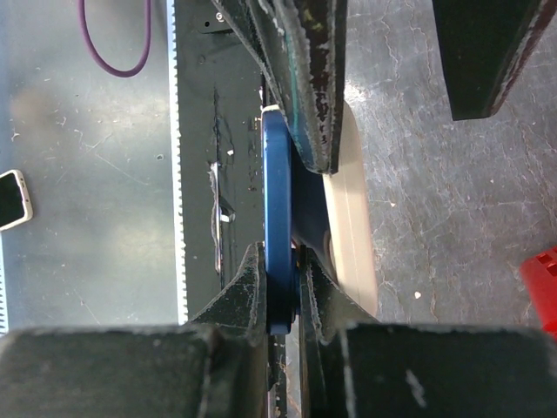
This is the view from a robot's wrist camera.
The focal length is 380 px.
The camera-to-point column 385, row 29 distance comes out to 38 cm.
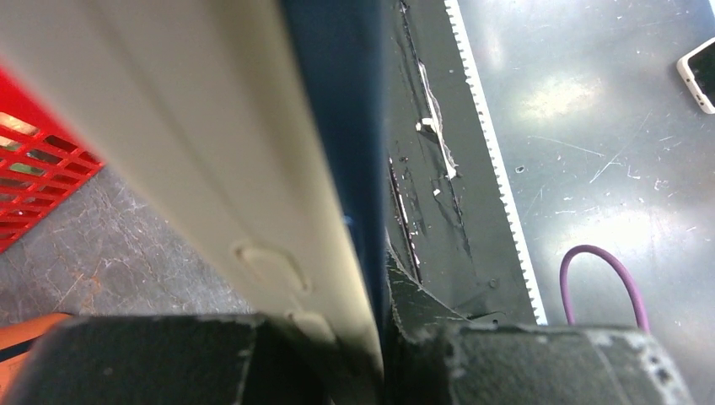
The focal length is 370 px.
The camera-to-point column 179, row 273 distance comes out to 37 cm.
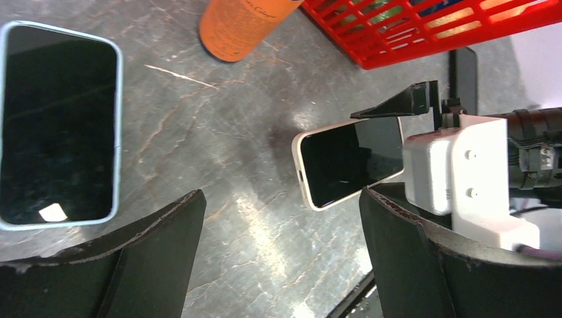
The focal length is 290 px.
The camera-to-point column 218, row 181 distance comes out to 29 cm.
